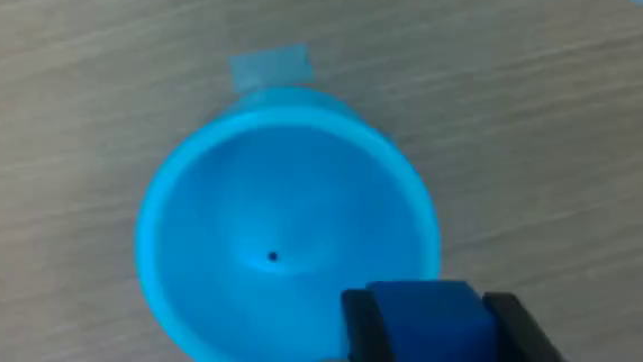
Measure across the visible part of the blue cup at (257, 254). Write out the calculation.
Actual size ≈ 10.1 cm
Opposite edges: (168, 333), (388, 140)
Size in the image = √((388 - 168)² + (333 - 140)²) = 293 px
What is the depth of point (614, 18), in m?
0.283
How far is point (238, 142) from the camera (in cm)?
28.3
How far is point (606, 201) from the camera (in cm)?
30.0
